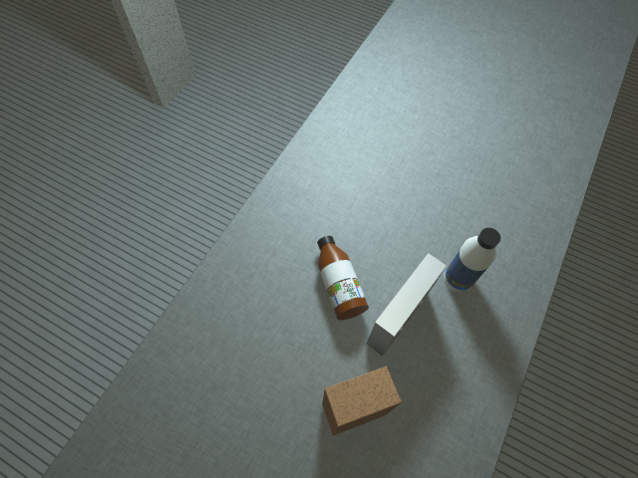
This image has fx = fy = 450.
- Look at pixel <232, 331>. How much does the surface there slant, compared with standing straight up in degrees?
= 90
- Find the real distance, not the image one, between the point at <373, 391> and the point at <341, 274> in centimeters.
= 22.4
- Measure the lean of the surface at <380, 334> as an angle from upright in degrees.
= 0
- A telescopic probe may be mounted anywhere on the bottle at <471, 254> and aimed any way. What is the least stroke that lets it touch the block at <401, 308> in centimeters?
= 3.7
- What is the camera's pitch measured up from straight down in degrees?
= 27
